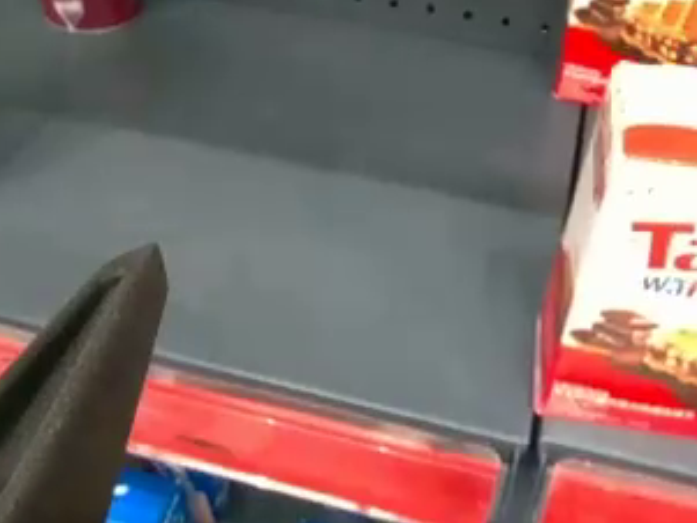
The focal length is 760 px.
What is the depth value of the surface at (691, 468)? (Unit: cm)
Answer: 28.4
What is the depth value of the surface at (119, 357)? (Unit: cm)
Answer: 10.4
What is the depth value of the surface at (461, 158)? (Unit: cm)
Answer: 42.0
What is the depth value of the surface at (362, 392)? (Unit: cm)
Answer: 31.7
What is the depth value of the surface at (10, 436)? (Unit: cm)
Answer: 8.7
